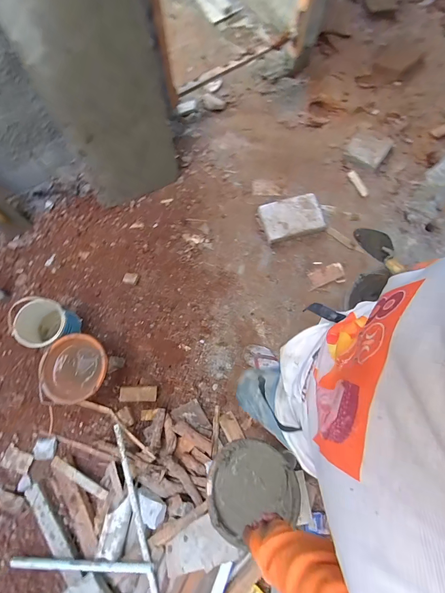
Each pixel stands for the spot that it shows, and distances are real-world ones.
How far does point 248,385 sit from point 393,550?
24.34 inches

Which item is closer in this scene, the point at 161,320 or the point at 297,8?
the point at 161,320

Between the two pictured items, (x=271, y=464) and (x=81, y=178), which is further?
(x=81, y=178)

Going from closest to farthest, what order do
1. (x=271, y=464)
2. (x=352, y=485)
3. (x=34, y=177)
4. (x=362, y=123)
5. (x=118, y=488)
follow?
(x=352, y=485)
(x=271, y=464)
(x=118, y=488)
(x=34, y=177)
(x=362, y=123)

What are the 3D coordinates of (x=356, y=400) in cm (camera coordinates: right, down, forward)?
(11.3, 8.7, 24.0)

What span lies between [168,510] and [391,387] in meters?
1.175

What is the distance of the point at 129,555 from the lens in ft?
3.501

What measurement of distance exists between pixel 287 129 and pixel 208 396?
1.657 metres

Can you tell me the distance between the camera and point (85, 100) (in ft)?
3.704

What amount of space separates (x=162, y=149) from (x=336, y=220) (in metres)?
1.038

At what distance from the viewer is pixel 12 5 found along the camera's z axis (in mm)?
849

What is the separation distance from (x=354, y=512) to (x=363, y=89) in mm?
2524

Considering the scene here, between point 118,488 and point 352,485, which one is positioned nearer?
point 352,485

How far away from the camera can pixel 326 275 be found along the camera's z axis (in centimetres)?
147.8

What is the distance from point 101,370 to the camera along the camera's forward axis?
1.157 metres

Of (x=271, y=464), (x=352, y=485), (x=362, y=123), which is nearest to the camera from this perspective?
(x=352, y=485)

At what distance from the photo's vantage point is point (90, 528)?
44.48 inches

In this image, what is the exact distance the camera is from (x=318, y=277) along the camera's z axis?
4.845 ft

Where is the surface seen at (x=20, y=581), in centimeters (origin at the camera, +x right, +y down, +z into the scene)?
(-77.7, 109.0, 112.6)

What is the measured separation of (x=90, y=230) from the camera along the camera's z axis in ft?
4.880

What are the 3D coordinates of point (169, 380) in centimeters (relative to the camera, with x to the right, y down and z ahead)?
(-24.2, 38.1, 130.3)

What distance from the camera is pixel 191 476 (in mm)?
1152

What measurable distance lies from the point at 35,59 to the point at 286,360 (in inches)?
51.26
